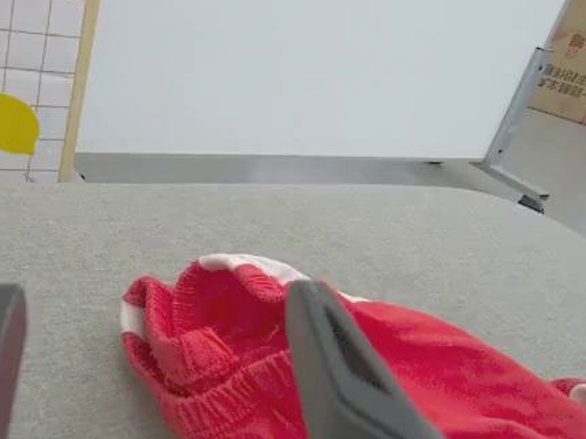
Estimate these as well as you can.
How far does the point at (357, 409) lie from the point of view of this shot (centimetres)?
8.8 cm.

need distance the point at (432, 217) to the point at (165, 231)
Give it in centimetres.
Around 25.0 cm, point to point.

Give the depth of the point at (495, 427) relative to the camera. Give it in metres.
Close to 0.286 m.

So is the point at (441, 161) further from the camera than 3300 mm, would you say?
nope

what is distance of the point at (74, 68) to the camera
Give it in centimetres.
Looks like 89.1 cm.

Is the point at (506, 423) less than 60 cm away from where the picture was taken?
yep

